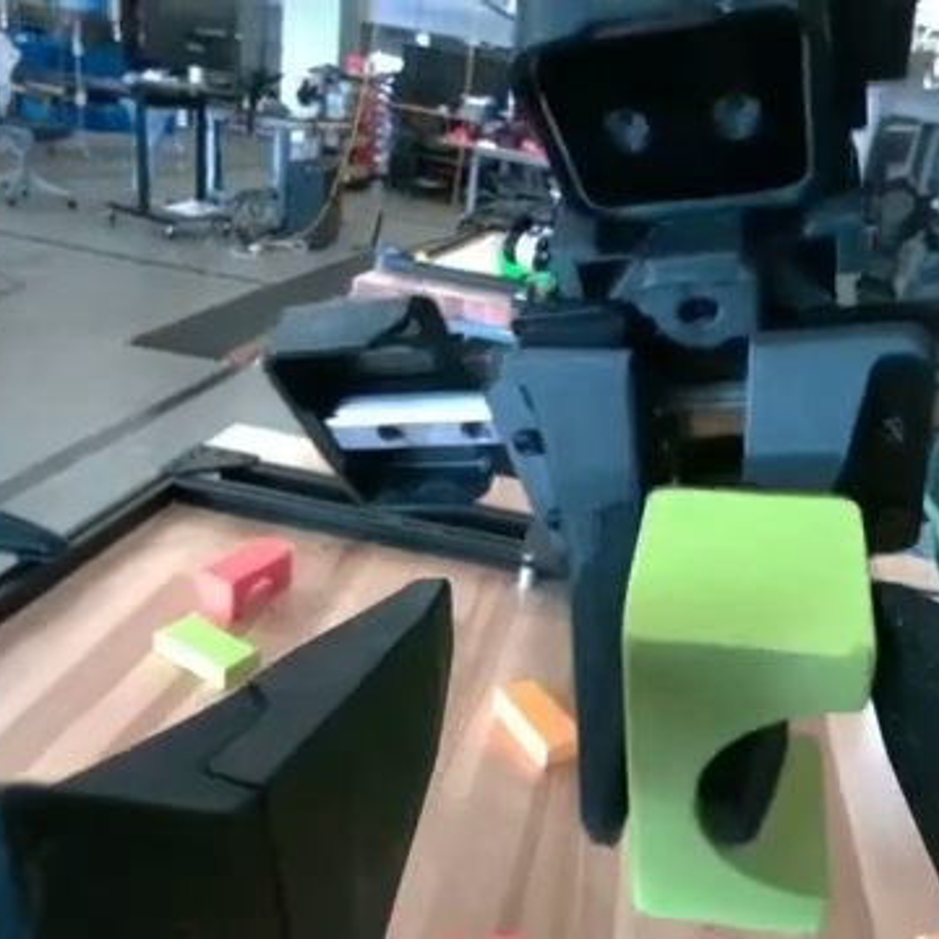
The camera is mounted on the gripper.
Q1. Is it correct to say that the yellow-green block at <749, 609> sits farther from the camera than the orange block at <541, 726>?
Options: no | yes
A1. no

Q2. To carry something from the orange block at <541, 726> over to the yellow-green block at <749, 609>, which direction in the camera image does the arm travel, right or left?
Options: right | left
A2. right

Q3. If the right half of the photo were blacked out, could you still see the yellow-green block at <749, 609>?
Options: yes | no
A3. no

